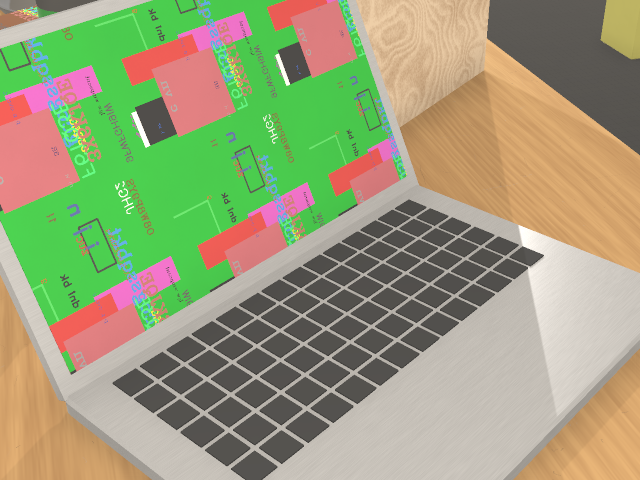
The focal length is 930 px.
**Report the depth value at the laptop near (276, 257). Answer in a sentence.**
The laptop near (276, 257) appears at a camera distance of 59.9 centimetres.

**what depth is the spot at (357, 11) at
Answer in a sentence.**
From the viewpoint of this photo, the spot at (357, 11) is 65.9 centimetres away.

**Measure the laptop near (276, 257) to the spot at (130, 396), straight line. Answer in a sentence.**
The actual distance between the laptop near (276, 257) and the spot at (130, 396) is close to 14.4 centimetres.

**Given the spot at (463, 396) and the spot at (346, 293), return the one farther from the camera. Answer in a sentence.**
Of the two, the spot at (463, 396) and the spot at (346, 293), the farther is the spot at (346, 293).

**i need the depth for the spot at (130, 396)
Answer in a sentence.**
The spot at (130, 396) sits 49.8 centimetres from the camera.

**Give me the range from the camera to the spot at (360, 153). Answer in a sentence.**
Seen from the camera, the spot at (360, 153) lies at a depth of 65.2 centimetres.

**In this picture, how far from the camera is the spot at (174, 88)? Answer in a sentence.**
The spot at (174, 88) is at a depth of 55.4 centimetres.

